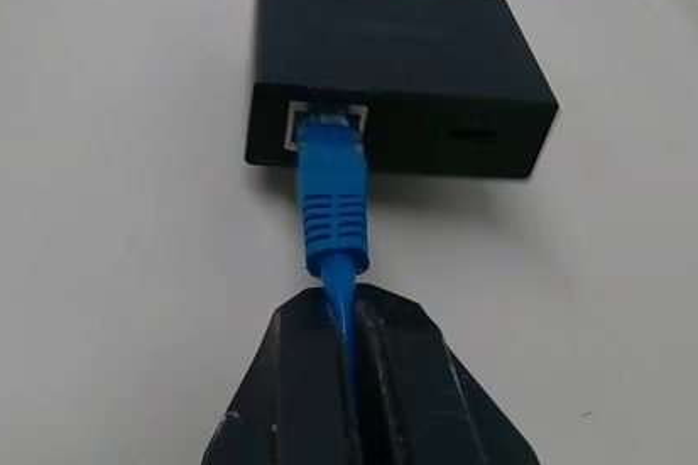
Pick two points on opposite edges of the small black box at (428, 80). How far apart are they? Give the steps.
Actual size ≈ 5.4 cm
Opposite edges: (253, 67), (550, 89)
Size in pixels = √((550 - 253)² + (89 - 67)²) = 298 px
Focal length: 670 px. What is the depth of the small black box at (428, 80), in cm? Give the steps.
Depth = focal length × actual size / size in pixels = 670 × 5.4 / 298 = 12.1 cm
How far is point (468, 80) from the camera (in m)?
0.120
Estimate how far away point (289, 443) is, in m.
0.063
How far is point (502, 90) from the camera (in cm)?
11.9
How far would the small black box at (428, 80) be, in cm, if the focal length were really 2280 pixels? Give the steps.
Depth = focal length × actual size / size in pixels = 2280 × 5.4 / 298 = 41.3 cm
